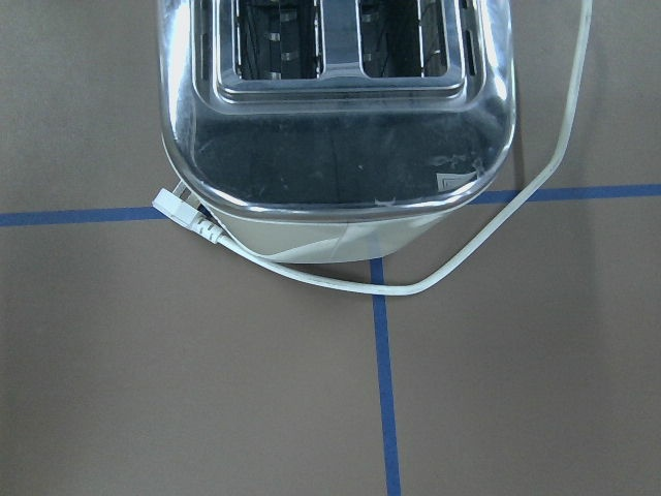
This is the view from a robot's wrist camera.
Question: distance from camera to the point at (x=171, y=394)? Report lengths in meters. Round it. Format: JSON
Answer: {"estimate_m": 0.36}

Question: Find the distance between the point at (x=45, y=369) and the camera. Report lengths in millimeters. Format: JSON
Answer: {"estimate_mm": 354}

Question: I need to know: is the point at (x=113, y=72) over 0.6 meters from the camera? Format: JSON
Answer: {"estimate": false}

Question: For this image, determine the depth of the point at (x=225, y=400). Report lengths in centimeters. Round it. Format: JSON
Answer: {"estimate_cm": 36}

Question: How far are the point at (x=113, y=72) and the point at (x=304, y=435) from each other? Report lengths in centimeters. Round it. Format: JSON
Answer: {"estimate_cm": 32}

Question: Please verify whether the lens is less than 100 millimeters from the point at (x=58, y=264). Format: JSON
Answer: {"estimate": false}

